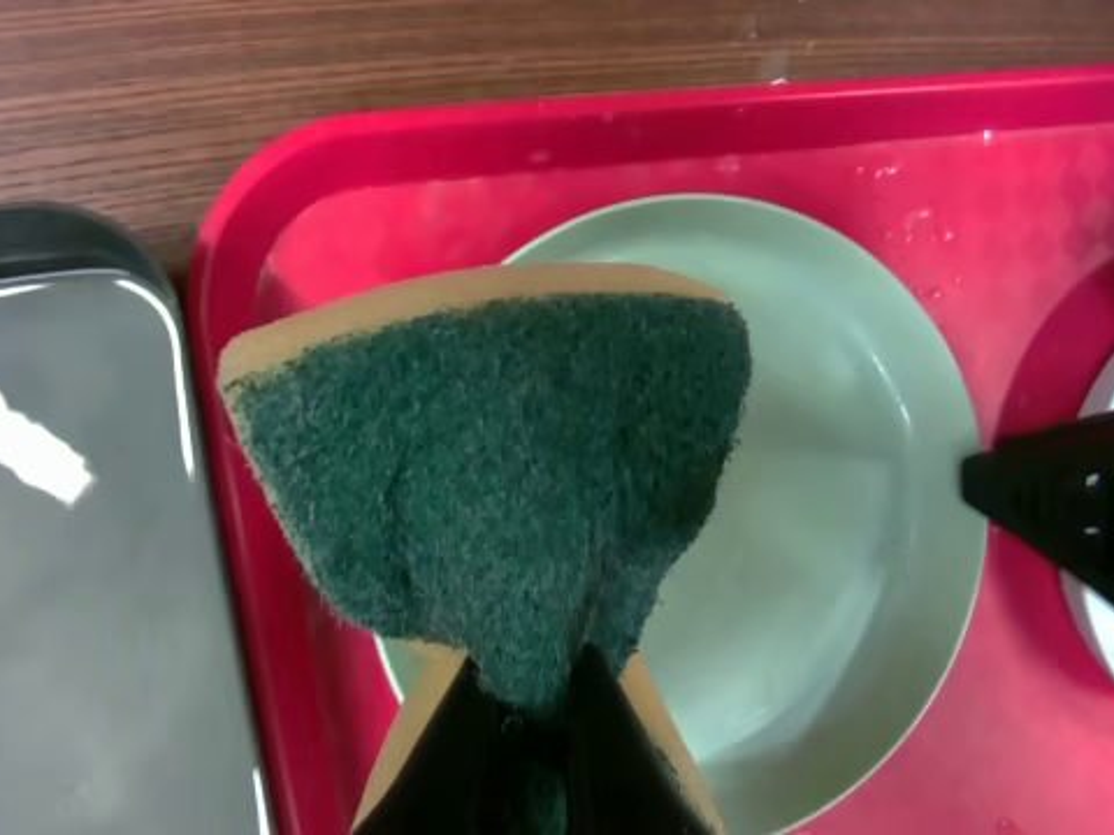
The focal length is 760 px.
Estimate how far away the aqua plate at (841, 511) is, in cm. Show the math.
True span ~ 18.1 cm
Opposite edges: (693, 194), (886, 756)
Span in pixels = sqrt((886 - 693)**2 + (756 - 194)**2) = 594 px
Depth = focal length * true span / span in pixels = 760 * 18.1 / 594 = 23.2 cm
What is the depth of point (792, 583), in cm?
23.7
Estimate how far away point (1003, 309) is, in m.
0.250
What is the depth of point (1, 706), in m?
0.189
